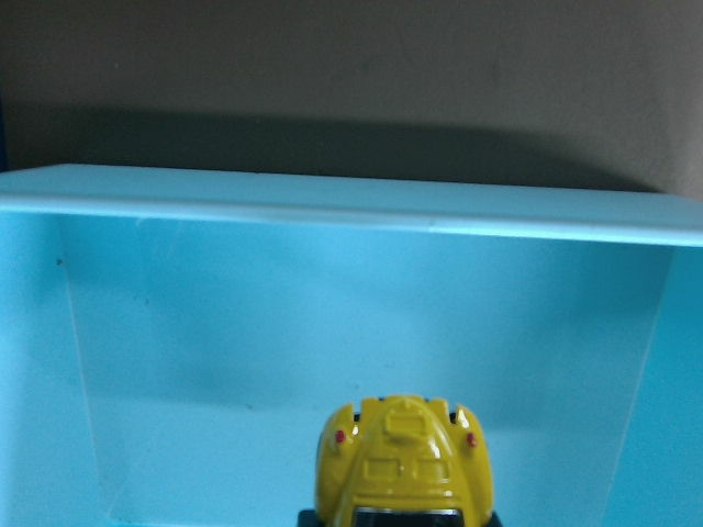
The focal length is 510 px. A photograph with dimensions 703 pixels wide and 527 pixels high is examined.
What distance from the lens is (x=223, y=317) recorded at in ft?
0.862

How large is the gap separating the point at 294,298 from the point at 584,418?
17.1cm

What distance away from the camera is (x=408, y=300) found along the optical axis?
25.6 centimetres

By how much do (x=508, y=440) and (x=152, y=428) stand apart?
0.656 ft

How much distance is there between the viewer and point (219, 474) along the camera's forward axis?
0.972 feet

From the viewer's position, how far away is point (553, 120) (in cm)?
22.9

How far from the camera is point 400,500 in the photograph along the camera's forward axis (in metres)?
0.121

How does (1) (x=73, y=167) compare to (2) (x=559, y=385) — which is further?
(2) (x=559, y=385)

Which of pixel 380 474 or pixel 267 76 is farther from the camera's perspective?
pixel 267 76

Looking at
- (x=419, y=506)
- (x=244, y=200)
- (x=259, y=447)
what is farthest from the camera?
(x=259, y=447)

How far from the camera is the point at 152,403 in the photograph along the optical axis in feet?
0.925

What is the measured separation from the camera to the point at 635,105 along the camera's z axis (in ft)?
0.744

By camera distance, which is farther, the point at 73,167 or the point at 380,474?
the point at 73,167

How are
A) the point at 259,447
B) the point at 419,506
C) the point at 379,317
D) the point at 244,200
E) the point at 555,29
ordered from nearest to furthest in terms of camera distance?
the point at 419,506
the point at 244,200
the point at 555,29
the point at 379,317
the point at 259,447

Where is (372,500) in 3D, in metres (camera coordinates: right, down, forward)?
(0.005, 0.057, 0.122)

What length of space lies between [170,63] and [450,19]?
12.4 centimetres

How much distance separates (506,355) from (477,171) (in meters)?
0.098

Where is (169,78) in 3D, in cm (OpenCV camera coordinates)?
(-8.2, -8.2, 22.7)

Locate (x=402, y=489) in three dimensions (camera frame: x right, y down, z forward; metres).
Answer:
(0.012, 0.055, 0.123)

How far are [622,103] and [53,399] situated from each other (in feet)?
0.998

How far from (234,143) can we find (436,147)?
0.306 ft

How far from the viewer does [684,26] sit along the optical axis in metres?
0.216

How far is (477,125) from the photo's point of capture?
0.231 metres
